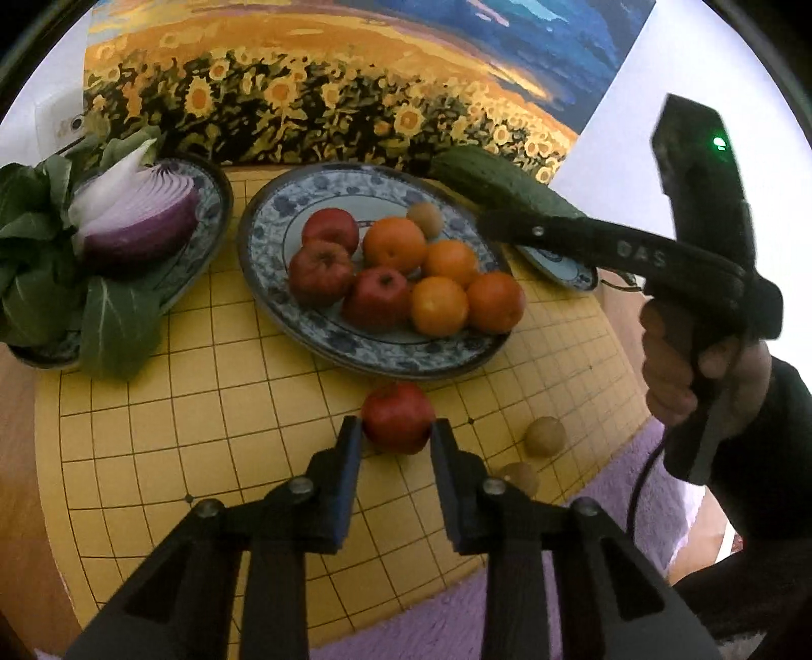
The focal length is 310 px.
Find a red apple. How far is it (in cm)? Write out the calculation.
Pixel: (399, 416)
Edges: (387, 450), (407, 382)
Apparent size = √((407 − 387)² + (450 − 382)²) = 71 px
True size ≈ 2.9 cm
Distance = focal length × true size ÷ apparent size = 310 × 2.9 ÷ 71 = 12.7 cm
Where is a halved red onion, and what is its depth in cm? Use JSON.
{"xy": [153, 219], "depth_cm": 9.2}
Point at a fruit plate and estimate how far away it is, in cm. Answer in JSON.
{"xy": [373, 193], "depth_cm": 21.5}
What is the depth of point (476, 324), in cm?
16.2
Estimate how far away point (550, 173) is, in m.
0.31
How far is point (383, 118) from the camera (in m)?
0.21
